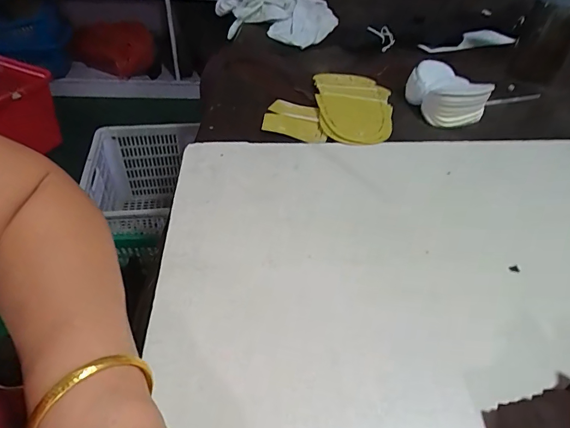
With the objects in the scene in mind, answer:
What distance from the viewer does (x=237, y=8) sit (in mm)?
855

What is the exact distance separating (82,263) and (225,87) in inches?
16.56

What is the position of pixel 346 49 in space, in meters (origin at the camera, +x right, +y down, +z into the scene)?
(0.113, -0.300, 0.723)

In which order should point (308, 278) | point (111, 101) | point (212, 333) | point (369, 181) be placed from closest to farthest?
1. point (212, 333)
2. point (308, 278)
3. point (369, 181)
4. point (111, 101)

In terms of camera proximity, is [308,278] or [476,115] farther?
[476,115]

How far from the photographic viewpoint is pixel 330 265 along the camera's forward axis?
34.0cm

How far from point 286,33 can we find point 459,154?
439mm

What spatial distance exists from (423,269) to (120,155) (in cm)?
125.6

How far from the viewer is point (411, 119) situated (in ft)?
1.801

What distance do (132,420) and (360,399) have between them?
147mm

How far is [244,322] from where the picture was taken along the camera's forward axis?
296 mm

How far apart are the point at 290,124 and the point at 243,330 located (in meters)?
0.299

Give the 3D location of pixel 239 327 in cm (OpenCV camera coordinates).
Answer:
(-3.3, 8.4, 29.2)

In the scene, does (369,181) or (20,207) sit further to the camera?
(369,181)

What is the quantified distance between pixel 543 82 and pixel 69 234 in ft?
2.569

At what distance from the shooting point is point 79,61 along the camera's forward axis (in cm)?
207.9

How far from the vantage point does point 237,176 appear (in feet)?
1.409

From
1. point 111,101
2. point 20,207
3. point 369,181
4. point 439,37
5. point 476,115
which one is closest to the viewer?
point 20,207

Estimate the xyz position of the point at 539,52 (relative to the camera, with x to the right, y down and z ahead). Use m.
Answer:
(0.456, -0.291, 0.710)

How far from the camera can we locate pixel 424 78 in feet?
1.862

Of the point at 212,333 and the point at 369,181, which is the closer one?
the point at 212,333

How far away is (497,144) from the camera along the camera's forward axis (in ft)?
1.656

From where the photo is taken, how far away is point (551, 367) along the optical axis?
0.286 meters
